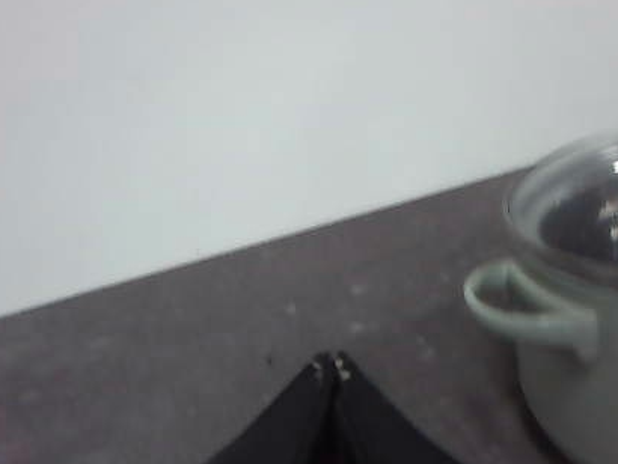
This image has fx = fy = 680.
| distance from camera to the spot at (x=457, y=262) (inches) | 25.9 |
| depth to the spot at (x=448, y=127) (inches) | 33.3 |
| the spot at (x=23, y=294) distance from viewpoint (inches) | 32.2 |
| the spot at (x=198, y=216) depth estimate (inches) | 32.4 |
